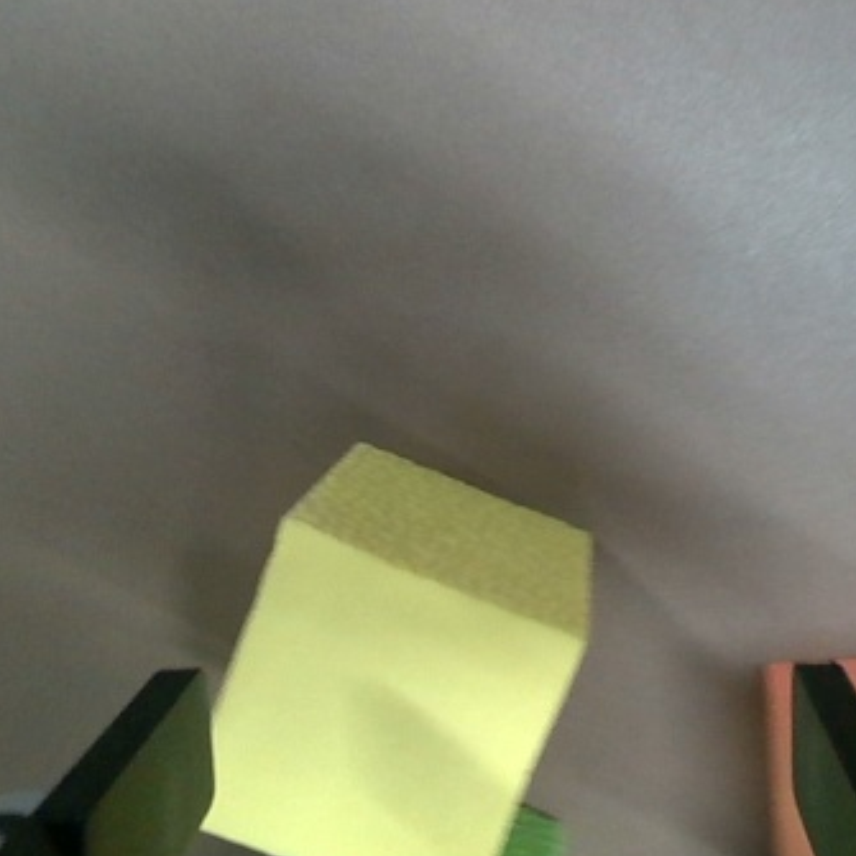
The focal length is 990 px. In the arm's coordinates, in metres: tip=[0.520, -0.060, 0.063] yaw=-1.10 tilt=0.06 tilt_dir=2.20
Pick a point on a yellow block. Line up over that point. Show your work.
Yellow block: pixel (412, 711)
Spot straight below the gripper: (504, 674)
Error right in the picture ≈ -0.016 m
Error up in the picture ≈ -0.007 m
Picture right, in the arm's axes = (cos(yaw), sin(yaw)) = (cos(-1.10), sin(-1.10)) = (0.454, -0.891)
Picture up, in the arm's axes = (-sin(yaw), cos(yaw)) = (0.891, 0.454)
Move = error right × picture right + error up × picture up = -0.016 × (0.454, -0.891) + (-0.007) × (0.891, 0.454) = (-0.014, 0.011) m
Goal = tip + move = (0.520, -0.060) + (-0.014, 0.011) = (0.506, -0.049) m
Distance to move = √((-0.014)² + 0.011²) = 0.018 m
Lined up already (within 0.02 m)? 0.018 < 0.02, so yes
